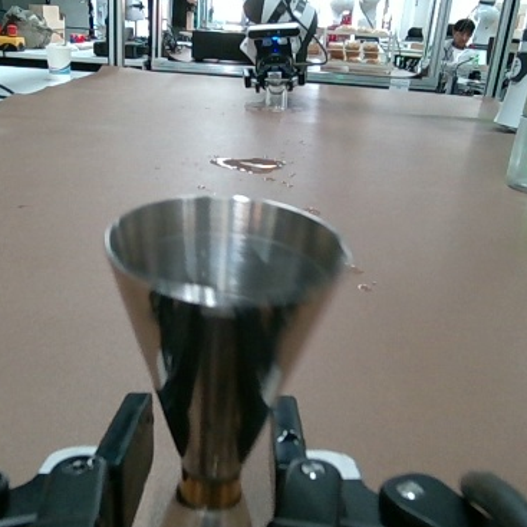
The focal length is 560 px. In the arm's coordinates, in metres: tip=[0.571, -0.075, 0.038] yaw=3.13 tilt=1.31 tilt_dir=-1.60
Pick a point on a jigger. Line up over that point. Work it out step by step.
Jigger: pixel (226, 280)
Where the gripper would land: (209, 443)
Error right in the picture ≈ 0.003 m
Error up in the picture ≈ -0.012 m, ignoring height (the point only appears above the landing spot because of the viewpoint)
Picture right, in the arm's axes = (cos(yaw), sin(yaw)) = (cos(3.13), sin(3.13)) = (-1.000, 0.012)
Picture up, in the arm's axes = (-sin(yaw), cos(yaw)) = (-0.012, -1.000)
Move = error right × picture right + error up × picture up = 0.003 × (-1.000, 0.012) + (-0.012) × (-0.012, -1.000) = (-0.003, 0.012) m
Target = tip + move = (0.571, -0.075) + (-0.003, 0.012) = (0.568, -0.063) m
Distance to move = √((-0.003)² + 0.012²) = 0.012 m
Lined up to begin with (within 0.02 m)? 0.012 < 0.02, so yes
